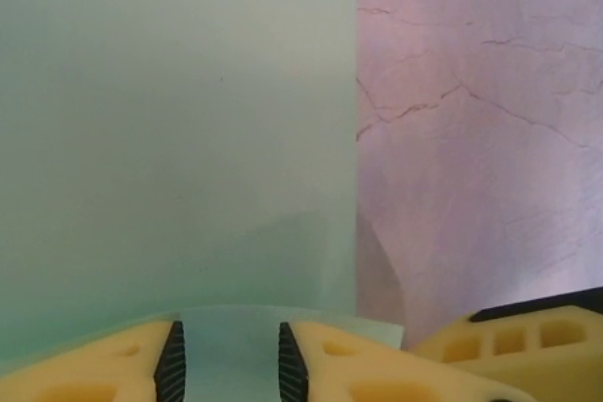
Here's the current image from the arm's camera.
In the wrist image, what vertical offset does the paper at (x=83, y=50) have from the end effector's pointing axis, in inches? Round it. Up 2 in
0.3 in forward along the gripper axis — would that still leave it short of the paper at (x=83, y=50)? Yep
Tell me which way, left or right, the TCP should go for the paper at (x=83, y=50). Left
